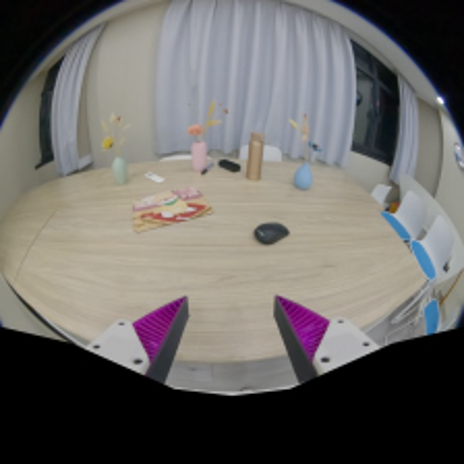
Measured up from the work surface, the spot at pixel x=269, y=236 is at 2 centimeters.
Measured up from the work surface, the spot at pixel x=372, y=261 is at 0 centimeters.
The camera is 32 centimeters above the work surface.
